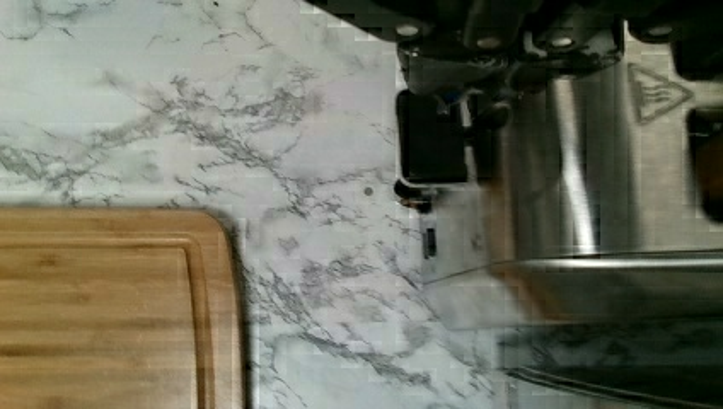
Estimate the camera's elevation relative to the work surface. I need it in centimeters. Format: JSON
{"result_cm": 34.7}

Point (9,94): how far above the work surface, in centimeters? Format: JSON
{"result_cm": 0.0}

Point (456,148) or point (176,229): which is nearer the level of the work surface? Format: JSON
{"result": "point (176,229)"}

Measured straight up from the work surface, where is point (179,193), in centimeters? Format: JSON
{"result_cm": 0.0}

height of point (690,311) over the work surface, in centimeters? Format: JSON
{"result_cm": 16.9}

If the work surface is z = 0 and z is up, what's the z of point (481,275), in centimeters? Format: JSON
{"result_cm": 14.0}

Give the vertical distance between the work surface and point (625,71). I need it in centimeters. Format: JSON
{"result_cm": 18.9}

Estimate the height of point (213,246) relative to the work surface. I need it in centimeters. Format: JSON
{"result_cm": 1.9}

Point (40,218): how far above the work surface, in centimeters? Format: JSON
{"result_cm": 1.9}

